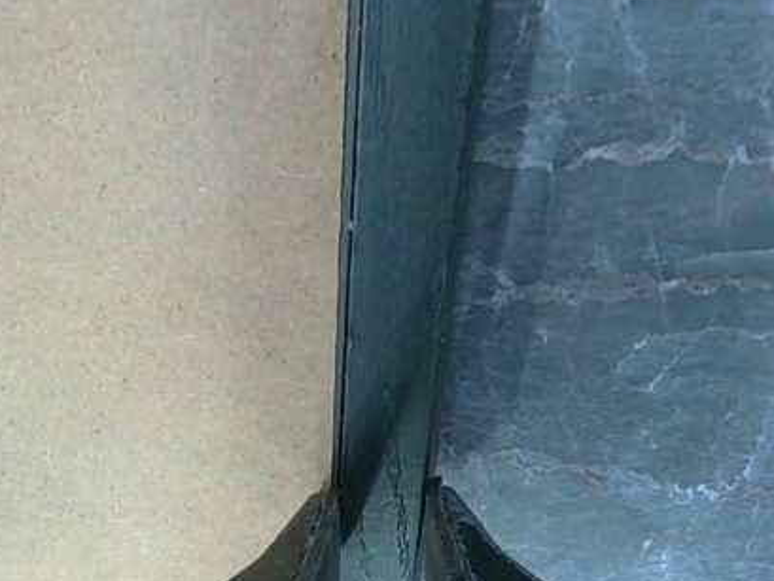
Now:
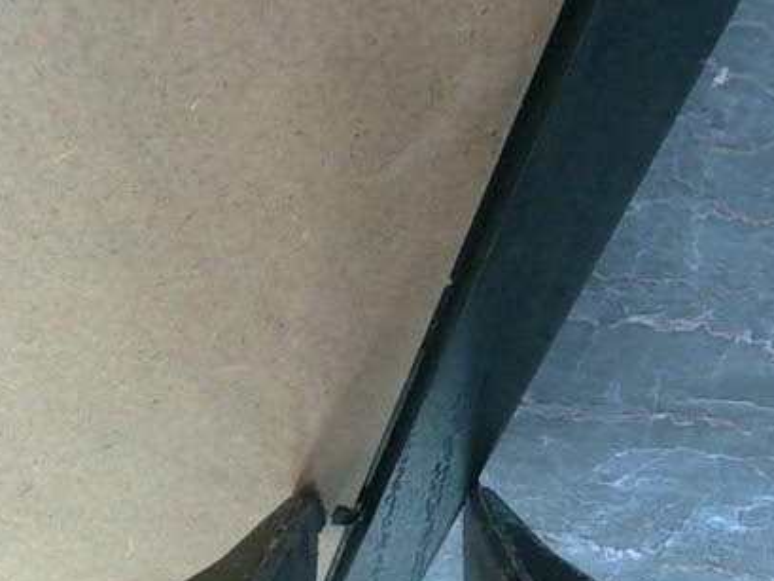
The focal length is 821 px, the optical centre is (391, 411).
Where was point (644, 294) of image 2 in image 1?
[592, 118]
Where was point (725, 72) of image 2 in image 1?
out of view
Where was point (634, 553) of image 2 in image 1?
[708, 491]
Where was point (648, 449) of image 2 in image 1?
[673, 334]
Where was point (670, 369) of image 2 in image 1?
[661, 216]
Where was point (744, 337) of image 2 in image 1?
[738, 157]
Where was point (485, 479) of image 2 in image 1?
[493, 395]
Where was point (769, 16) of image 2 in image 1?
out of view
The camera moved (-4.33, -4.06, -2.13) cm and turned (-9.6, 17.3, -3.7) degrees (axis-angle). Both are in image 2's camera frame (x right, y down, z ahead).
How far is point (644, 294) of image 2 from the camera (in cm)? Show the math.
Same point in image 1: (592, 118)
Lens distortion: small
With the camera's turn undone = (592, 118) rotated by (9.6, -17.3, 3.7) degrees = (369, -30)
Shift in y = -30 - 294 = -324 px
Pixels from centre = -30 - 411 = -441 px
Depth = (focal length * move down - pixels from centre * move ahead) / shift = (821 * (-4.06) - (-441) * (-2.13)) / (-324) = (-3333.26 - 939.33) / (-324) = -4272.59 / (-324) = 13.2 cm
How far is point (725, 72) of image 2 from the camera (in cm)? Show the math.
Same point in image 1: out of view, so can't triangulate
Depth by eye ~ 10.6 cm
